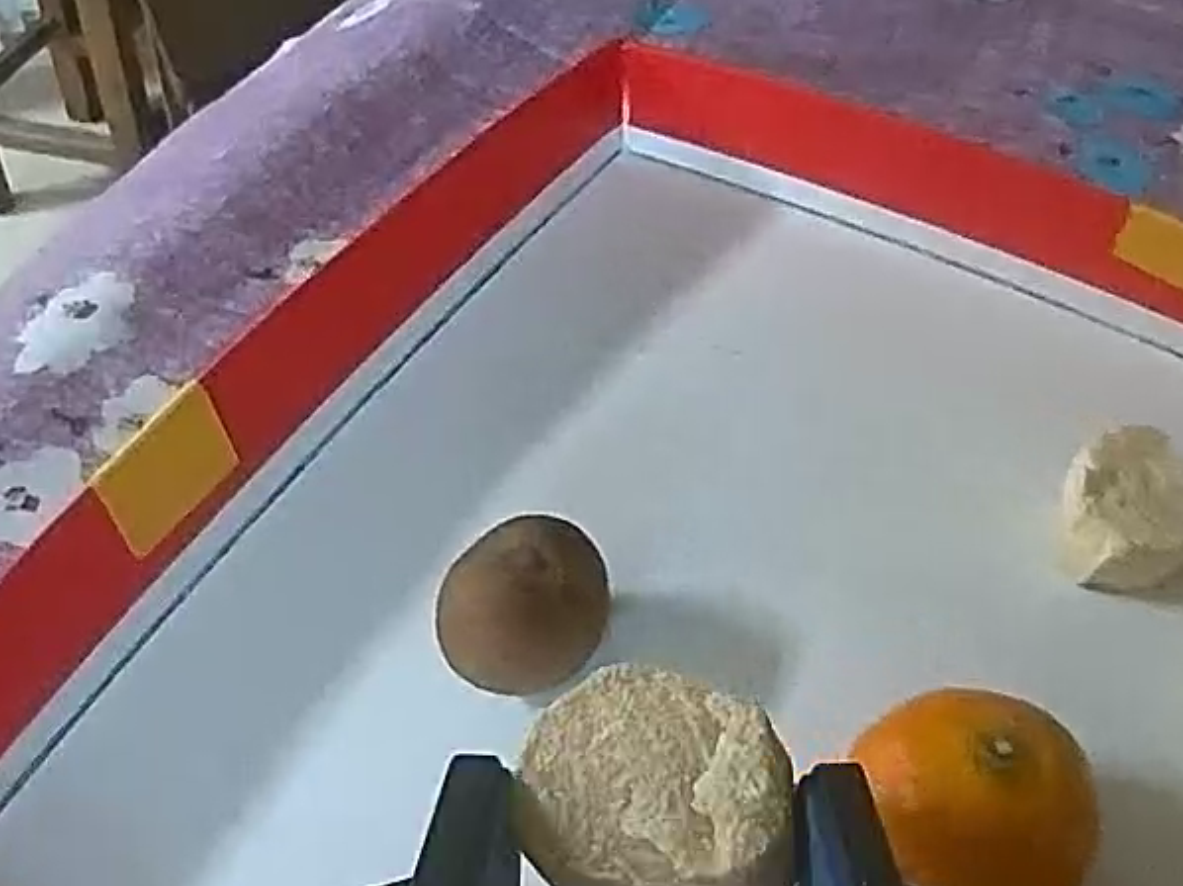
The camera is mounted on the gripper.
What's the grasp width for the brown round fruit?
24 millimeters or so.
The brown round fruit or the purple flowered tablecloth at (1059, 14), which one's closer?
Should be the brown round fruit.
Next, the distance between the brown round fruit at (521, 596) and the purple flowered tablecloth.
Approximately 256 millimeters.
